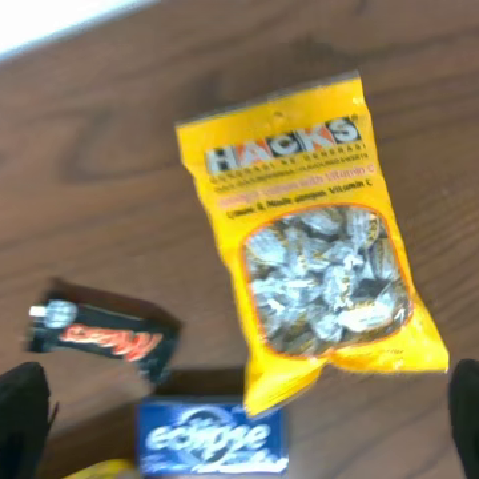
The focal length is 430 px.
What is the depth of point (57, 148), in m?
0.278
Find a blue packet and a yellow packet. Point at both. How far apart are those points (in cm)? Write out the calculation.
Blue packet: at (200, 438), depth: about 22.4 cm
Yellow packet: at (280, 160), depth: about 24.3 cm
Offset in the image plane: about 15.4 cm
Depth offset = 24.3 - 22.4 = 1.9 cm
Distance = sqrt(offset in the image plane^2 + depth offset^2) = sqrt(15.4^2 + 1.9^2) = 15.5 cm
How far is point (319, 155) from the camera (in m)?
0.242
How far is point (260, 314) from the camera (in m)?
0.223
